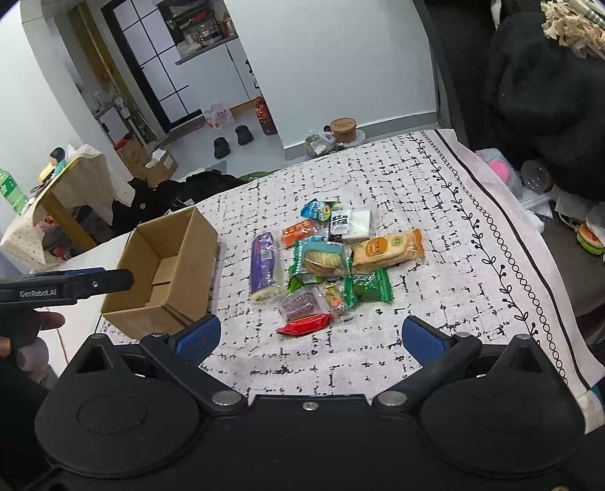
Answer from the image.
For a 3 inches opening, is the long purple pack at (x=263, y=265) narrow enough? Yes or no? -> yes
